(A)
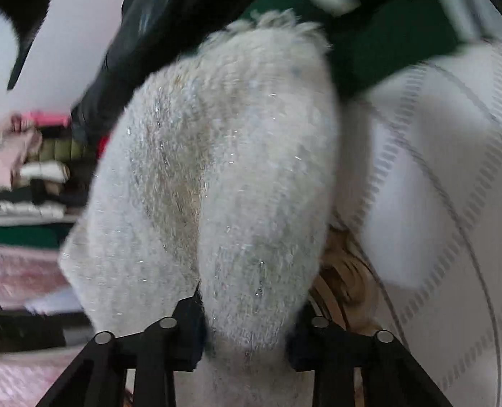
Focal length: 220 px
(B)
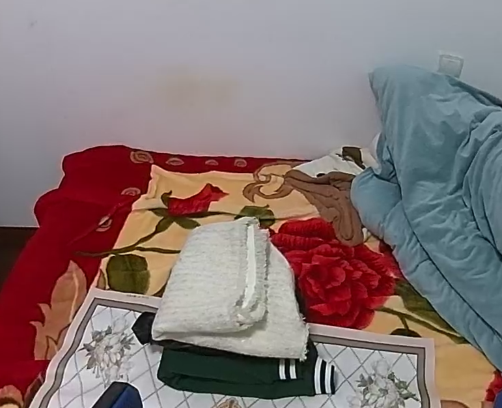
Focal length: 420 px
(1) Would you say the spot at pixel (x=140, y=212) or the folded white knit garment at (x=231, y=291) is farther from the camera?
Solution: The spot at pixel (x=140, y=212).
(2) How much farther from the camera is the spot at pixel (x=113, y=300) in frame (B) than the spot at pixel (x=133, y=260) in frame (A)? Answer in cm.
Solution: 92.5 centimeters.
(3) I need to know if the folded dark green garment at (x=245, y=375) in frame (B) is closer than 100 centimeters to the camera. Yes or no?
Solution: Yes.
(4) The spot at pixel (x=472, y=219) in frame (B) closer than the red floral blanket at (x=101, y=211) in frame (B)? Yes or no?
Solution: Yes.
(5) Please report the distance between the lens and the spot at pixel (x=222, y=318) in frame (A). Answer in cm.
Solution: 8.0 centimeters.
